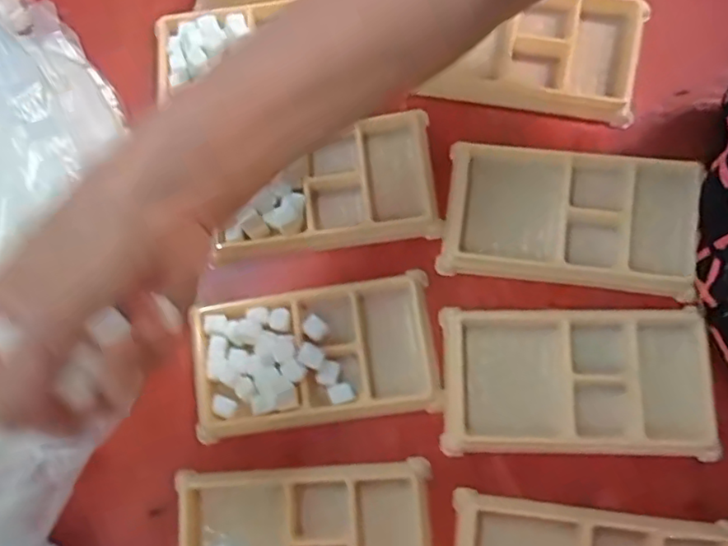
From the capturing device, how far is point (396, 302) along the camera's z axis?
343mm

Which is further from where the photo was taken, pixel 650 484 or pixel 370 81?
pixel 650 484

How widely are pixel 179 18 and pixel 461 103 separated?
7.42 inches

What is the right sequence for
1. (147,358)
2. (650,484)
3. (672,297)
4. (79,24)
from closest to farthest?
(147,358)
(650,484)
(672,297)
(79,24)

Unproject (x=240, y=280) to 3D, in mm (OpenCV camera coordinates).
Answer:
(-73, 6, 346)

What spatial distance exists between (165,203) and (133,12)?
0.292 meters

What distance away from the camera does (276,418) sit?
1.039 ft

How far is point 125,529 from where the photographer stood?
0.306 m

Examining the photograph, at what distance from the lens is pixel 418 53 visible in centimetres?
27.2

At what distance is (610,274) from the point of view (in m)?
0.336

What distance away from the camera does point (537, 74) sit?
1.269ft

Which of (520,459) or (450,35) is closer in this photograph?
(450,35)

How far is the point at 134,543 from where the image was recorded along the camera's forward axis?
0.995 feet

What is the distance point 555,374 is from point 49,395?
0.250m

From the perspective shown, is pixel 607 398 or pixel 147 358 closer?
pixel 147 358

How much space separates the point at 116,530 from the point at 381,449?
0.512ft

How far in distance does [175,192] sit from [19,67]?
0.167 m

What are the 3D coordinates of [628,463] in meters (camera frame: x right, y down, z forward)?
(0.138, 0.101, 0.311)

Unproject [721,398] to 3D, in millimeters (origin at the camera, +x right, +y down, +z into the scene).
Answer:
(183, 67, 315)

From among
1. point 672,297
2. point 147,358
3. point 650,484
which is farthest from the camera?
point 672,297

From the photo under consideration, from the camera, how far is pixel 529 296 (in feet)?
1.132

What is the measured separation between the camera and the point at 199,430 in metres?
0.320

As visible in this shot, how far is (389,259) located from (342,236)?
1.21 inches
